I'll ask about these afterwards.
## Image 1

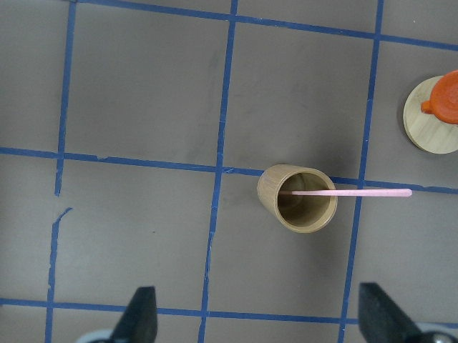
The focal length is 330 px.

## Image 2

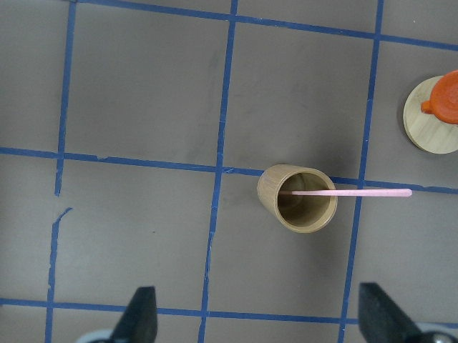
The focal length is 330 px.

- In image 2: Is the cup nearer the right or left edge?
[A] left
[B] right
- [B]
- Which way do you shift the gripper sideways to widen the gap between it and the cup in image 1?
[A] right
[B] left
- [B]
